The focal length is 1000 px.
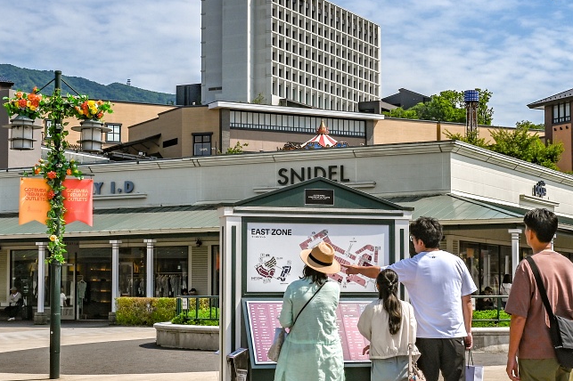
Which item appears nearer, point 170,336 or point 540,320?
point 540,320

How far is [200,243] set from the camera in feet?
113

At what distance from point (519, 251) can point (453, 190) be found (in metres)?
5.78

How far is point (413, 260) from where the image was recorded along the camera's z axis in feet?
26.1

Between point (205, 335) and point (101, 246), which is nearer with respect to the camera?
point (205, 335)

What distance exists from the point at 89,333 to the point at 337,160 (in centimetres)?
971

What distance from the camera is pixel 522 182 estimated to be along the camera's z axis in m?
34.5

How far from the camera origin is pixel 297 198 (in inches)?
349

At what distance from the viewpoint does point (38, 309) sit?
114ft

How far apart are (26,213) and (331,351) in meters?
11.1

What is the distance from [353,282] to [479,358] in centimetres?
996

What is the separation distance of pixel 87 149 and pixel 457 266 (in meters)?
10.4

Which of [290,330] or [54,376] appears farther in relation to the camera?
[54,376]

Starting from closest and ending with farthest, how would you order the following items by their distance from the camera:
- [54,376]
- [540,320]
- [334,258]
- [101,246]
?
[540,320] < [334,258] < [54,376] < [101,246]

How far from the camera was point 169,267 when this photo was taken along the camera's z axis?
35412mm

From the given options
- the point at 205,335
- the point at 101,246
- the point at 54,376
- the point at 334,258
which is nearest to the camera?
the point at 334,258

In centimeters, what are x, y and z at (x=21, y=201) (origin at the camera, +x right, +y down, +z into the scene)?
(-462, 19, 1744)

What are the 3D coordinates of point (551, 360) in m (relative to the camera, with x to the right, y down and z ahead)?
(1.74, 1.12, 6.54)

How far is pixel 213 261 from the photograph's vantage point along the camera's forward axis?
34526 millimetres

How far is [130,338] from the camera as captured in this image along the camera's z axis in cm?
2534

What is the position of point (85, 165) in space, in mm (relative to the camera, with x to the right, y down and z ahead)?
(-7555, -957, 37611)

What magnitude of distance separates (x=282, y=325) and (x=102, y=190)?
3065 cm

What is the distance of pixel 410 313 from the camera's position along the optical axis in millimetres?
7688
